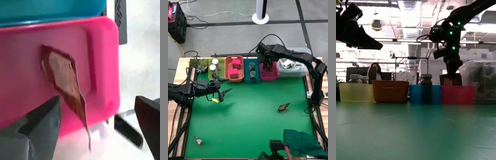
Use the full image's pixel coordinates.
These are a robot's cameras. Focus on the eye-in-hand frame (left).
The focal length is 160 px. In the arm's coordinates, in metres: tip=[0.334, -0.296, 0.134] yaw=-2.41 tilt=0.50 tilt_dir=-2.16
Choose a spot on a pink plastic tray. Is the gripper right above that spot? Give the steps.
Pink plastic tray: pixel (2, 74)
Where the gripper would land: (51, 69)
Error right in the picture ≈ -0.061 m
Error up in the picture ≈ -0.003 m
Picture right, in the arm's axes = (cos(yaw), sin(yaw)) = (cos(-2.41), sin(-2.41)) = (-0.744, -0.668)
Picture up, in the arm's axes = (-sin(yaw), cos(yaw)) = (0.668, -0.744)
Move = error right × picture right + error up × picture up = -0.061 × (-0.744, -0.668) + (-0.003) × (0.668, -0.744) = (0.043, 0.043) m
New position = tip + move = (0.334, -0.296) + (0.043, 0.043) = (0.377, -0.253) m
Length of the move = √(0.043² + 0.043²) = 0.061 m
Lined up (within 0.02 m)? 0.061 ≥ 0.02, so no
